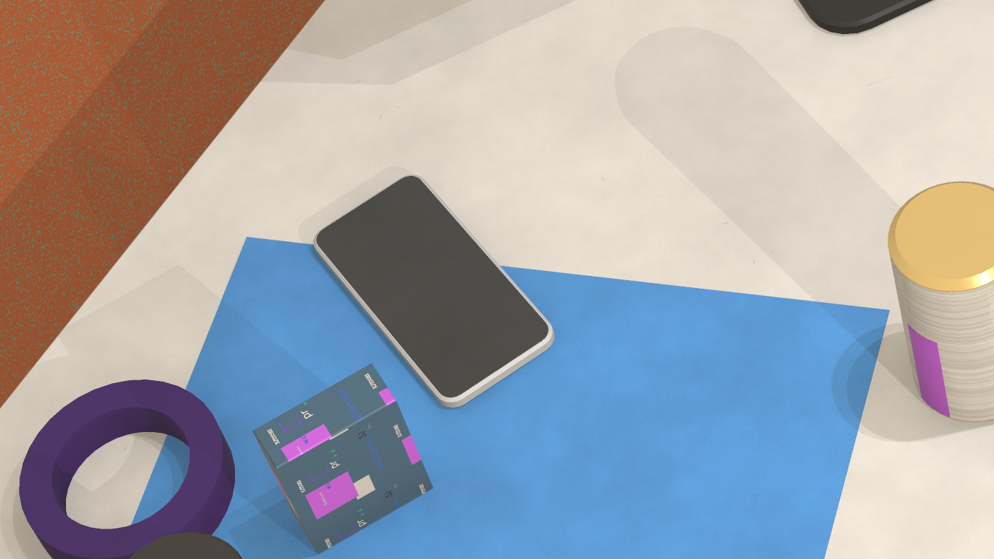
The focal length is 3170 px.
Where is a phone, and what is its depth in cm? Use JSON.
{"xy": [434, 291], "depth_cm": 171.6}
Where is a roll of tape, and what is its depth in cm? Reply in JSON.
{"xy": [108, 424], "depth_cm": 170.2}
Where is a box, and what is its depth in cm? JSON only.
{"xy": [343, 458], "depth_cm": 159.6}
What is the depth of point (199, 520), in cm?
164.7
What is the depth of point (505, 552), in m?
1.617
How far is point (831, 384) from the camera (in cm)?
163.5
